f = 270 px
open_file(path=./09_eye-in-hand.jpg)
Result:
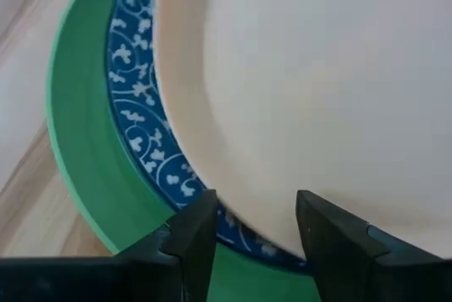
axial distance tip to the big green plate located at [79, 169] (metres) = 0.011
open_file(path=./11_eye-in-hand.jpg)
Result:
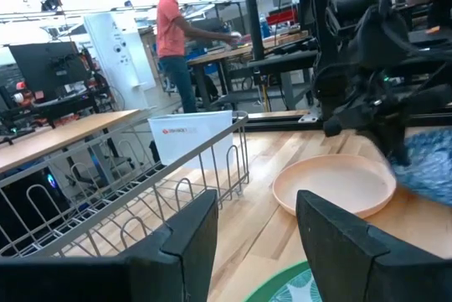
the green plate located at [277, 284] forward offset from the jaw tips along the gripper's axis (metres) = 0.108
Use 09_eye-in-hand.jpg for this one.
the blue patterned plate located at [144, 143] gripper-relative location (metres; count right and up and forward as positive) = [-0.051, 0.017, 0.023]
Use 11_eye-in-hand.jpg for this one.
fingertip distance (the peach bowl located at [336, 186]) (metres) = 0.384
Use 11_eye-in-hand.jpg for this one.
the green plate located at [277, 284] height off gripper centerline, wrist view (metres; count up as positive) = -0.154
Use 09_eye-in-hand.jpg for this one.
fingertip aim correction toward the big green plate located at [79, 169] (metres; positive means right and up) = [-0.077, 0.009]
